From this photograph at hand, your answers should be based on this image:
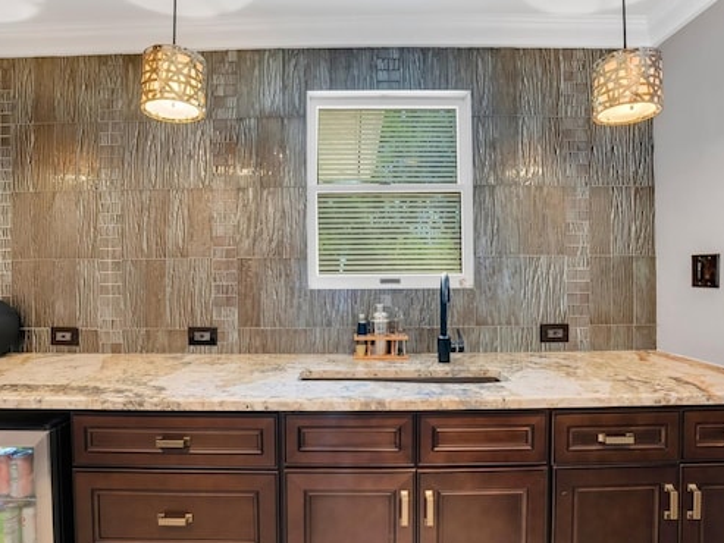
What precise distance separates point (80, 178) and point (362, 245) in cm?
145

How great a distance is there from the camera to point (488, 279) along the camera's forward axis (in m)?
2.18

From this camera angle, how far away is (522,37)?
215 centimetres

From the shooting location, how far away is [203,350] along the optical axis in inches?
83.4

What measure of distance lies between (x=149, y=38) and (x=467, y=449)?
2305 mm

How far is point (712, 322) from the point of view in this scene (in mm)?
1876

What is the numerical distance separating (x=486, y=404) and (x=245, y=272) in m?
1.29

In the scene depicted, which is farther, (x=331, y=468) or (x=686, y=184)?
(x=686, y=184)

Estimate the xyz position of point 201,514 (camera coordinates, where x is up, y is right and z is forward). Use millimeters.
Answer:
(-808, -534, 1411)

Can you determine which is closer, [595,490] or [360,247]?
[595,490]

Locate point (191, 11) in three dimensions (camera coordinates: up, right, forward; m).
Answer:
(1.18, -0.77, 1.95)

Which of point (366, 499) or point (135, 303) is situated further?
point (135, 303)

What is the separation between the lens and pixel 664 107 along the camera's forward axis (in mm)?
2130

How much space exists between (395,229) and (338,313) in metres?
0.51

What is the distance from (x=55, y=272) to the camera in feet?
6.96

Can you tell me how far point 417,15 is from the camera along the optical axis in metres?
2.06

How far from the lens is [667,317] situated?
2137 mm

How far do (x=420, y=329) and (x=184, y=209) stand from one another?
1319 millimetres

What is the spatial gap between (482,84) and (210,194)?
1.45 m

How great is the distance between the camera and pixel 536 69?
7.20 ft

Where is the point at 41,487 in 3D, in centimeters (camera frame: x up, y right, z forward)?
(-70, -104, 136)
